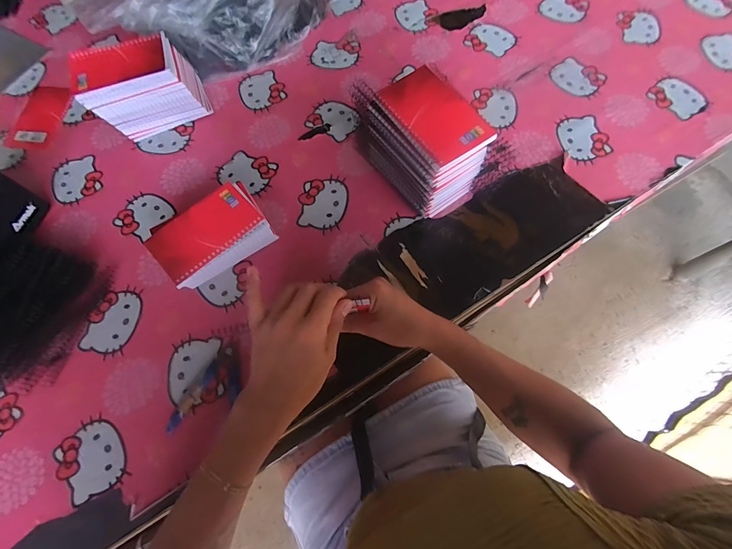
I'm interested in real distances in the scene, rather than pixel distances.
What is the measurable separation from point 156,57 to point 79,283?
0.332 meters

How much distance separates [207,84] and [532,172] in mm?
554

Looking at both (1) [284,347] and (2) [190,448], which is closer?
(1) [284,347]

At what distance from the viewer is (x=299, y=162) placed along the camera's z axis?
55.0cm

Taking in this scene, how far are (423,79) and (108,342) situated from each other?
0.517 metres

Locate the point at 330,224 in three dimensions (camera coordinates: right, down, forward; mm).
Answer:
(-51, -71, 508)

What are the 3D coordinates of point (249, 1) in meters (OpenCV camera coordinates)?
(-0.182, -0.427, 0.557)

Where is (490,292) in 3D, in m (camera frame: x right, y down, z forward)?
(0.163, 0.024, 0.466)

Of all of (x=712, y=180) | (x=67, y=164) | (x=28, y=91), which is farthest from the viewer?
(x=712, y=180)

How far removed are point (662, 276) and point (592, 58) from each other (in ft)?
3.999

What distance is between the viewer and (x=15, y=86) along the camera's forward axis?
0.627 meters

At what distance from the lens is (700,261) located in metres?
1.397

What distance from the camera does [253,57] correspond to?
23.31 inches

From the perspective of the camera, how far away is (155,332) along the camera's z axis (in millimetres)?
461

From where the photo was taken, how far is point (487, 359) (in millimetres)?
386

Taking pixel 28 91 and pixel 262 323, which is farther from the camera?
pixel 28 91

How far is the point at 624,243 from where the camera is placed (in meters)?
1.449

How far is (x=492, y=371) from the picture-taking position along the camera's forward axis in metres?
0.387

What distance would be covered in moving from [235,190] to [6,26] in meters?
0.693

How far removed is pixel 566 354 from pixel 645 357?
0.936ft

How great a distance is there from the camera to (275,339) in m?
0.332

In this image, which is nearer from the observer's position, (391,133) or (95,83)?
(391,133)

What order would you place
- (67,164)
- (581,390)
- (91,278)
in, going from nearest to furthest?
(91,278)
(67,164)
(581,390)
